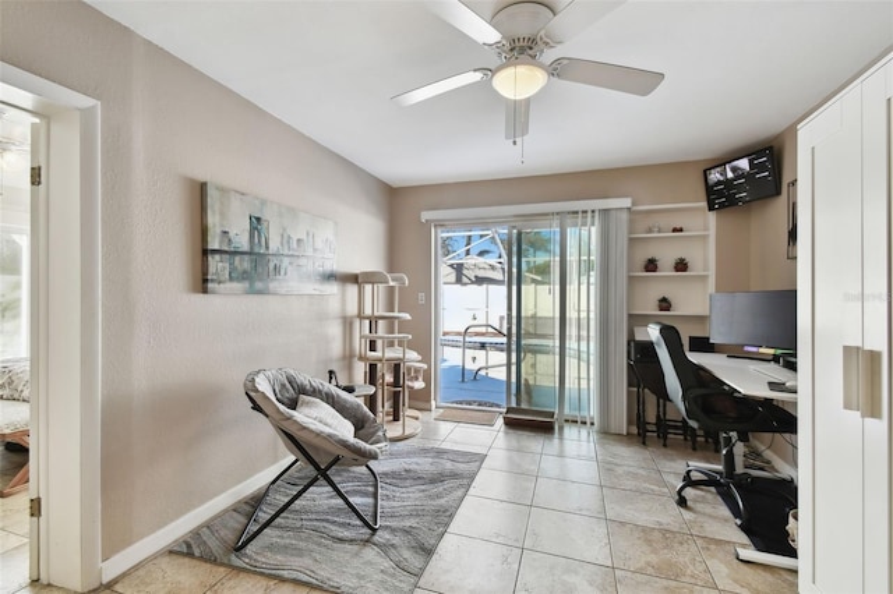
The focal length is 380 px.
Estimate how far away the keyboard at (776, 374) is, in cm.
244.2
